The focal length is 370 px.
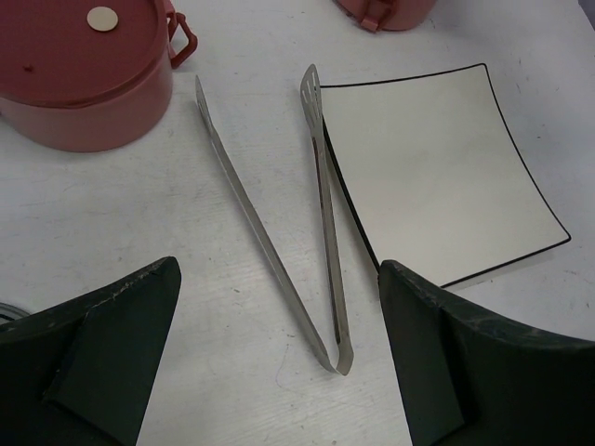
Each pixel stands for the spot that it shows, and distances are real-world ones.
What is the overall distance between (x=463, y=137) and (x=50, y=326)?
40.2cm

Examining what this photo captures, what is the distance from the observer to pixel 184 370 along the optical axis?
27.2 cm

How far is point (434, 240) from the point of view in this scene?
339 mm

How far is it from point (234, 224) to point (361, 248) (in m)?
0.12

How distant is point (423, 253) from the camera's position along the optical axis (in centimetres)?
33.2

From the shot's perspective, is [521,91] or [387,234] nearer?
[387,234]

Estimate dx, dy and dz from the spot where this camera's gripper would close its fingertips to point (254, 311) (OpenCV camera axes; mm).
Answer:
(-24, 52, 147)

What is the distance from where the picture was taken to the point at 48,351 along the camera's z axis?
2.84 inches

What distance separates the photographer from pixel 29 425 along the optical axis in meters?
0.07

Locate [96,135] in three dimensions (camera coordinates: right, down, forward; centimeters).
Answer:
(-15.0, -7.0, 27.9)

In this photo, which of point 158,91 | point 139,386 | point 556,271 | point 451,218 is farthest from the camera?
point 556,271

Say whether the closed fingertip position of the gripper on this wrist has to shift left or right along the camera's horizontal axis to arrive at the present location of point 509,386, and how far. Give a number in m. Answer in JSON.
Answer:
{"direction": "right", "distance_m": 0.042}

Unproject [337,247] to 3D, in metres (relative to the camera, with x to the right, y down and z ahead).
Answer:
(0.043, 0.019, 0.331)

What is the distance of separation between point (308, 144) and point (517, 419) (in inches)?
12.36

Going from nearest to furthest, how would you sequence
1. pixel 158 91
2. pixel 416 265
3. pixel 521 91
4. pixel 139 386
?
1. pixel 139 386
2. pixel 158 91
3. pixel 416 265
4. pixel 521 91

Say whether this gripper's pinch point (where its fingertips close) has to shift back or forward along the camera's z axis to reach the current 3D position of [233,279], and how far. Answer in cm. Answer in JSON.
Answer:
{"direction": "forward", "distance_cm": 15.1}

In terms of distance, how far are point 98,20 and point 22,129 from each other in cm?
10.1

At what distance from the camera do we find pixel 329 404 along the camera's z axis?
0.29 m

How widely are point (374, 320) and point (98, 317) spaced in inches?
10.44

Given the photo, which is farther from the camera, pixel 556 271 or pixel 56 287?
pixel 556 271

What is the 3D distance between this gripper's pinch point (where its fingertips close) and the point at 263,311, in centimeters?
15.9

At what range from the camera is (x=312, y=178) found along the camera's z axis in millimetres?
345

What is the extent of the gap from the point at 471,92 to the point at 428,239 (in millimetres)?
186

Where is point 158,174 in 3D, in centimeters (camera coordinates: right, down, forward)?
(-11.3, -4.5, 31.1)

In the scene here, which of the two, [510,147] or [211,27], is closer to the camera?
[211,27]

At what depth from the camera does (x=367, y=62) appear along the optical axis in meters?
0.40

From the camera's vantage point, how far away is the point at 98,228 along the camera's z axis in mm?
287
